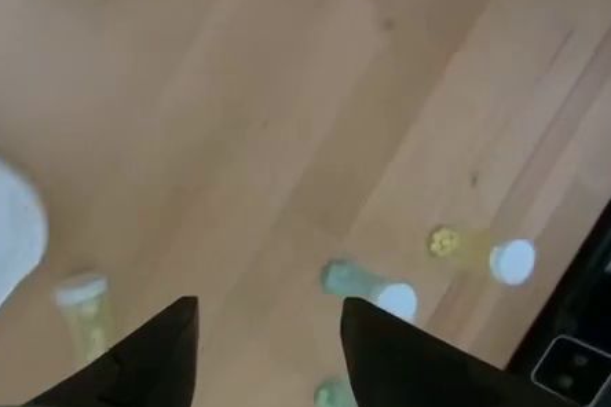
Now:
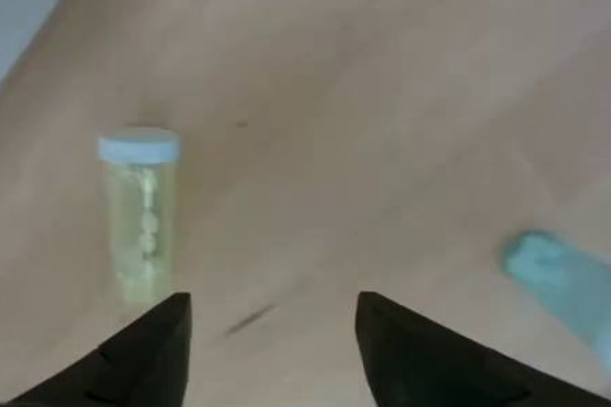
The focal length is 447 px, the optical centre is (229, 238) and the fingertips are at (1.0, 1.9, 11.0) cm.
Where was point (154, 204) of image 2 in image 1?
[98, 320]
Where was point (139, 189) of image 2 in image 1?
[90, 314]
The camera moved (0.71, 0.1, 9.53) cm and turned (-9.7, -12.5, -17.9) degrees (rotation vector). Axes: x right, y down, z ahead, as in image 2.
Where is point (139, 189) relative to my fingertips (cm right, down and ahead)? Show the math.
Same point in image 1: (90, 314)
Lens distortion: small
Corrected for the turn = (90, 314) rotated by (9.7, 12.5, 17.9) degrees = (187, 208)
Parallax in x = 187 - 139 = 48 px
Pixels from centre = 187 - 229 = -42 px
Depth = (focal length * move right - pixels from centre * move ahead) / parallax = (447 * 0.71 - (-42) * 9.53) / 48 = (317.37 - (-400.26)) / 48 = 717.63 / 48 = 15.0 cm
Right of the camera = (x - centre x) * depth / focal length = (139 - 229) * 15.0 / 447 = -3.0 cm
Down from the camera = (y - centre y) * depth / focal length = (189 - 238) * 15.0 / 447 = -1.6 cm
Offset = (right, down, depth) - fingertips = (-3.0, -1.6, 15.0) - (1.0, 1.9, 11.0) = (-4.0, -3.5, 4.0) cm
Between the fingers? no
